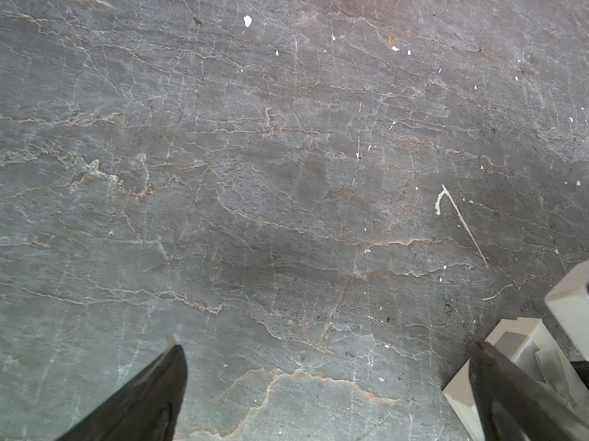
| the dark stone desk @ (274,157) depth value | 8.1 inches |
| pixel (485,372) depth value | 3.2 inches |
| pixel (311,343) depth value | 7.2 inches |
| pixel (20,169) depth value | 7.2 inches |
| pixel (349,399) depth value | 7.1 inches |
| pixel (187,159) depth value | 7.8 inches |
